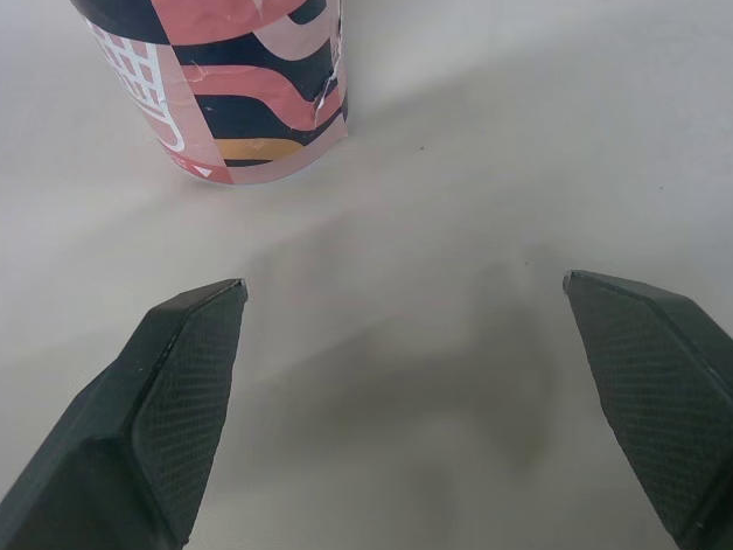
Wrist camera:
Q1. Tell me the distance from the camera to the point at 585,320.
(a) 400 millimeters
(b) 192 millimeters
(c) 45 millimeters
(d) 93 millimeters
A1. (d)

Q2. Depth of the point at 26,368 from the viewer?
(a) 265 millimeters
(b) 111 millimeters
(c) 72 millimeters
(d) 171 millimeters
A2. (b)

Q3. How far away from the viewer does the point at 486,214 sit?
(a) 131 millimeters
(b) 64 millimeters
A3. (a)

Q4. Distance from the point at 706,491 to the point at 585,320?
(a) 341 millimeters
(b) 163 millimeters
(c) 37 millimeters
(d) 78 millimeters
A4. (c)

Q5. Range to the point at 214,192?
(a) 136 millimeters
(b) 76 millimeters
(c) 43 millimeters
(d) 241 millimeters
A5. (a)

